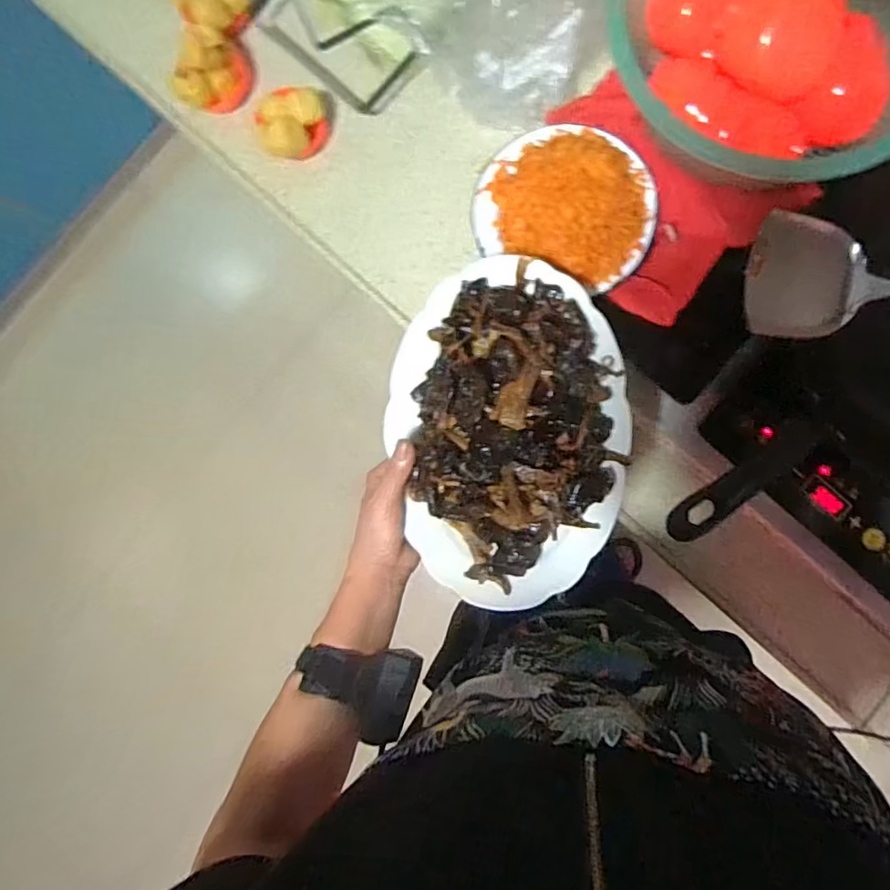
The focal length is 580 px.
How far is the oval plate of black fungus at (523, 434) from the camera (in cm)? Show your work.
Endpoints: (507, 256), (507, 613)
True span: about 29.6 cm
Span in the image = 613 - 256 = 357 px
Distance = focal length * true span / span in the image = 580 * 29.6 / 357 = 48.1 cm
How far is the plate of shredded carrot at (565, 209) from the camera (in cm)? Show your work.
Endpoints: (482, 173), (654, 234)
True span: about 17.0 cm
Span in the image = sqrt((654 - 482)^2 + (234 - 173)^2) = 182 px
Distance = focal length * true span / span in the image = 580 * 17.0 / 182 = 54.2 cm
